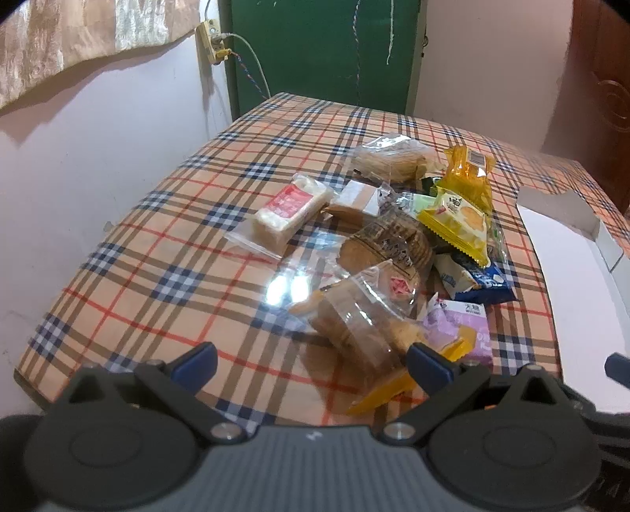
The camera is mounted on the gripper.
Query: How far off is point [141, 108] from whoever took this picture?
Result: Around 53.7 centimetres.
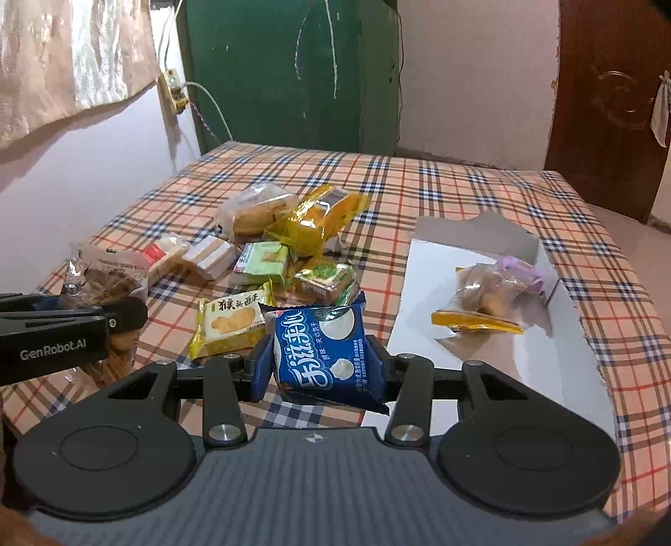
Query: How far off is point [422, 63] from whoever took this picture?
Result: Around 121.4 centimetres.
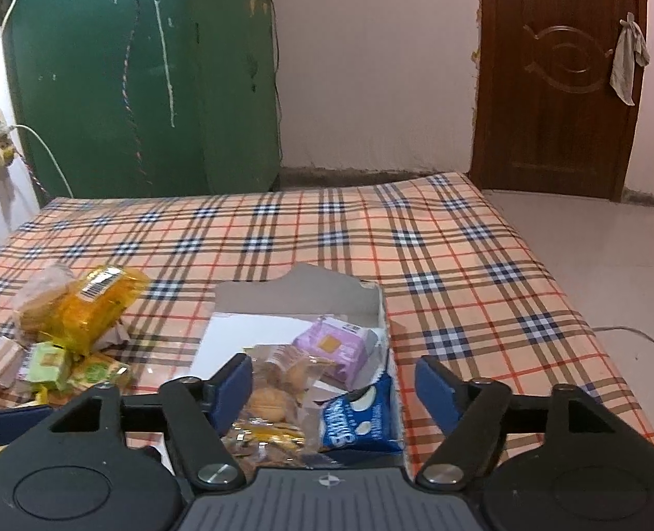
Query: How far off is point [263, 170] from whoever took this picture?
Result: Around 131.0 centimetres.
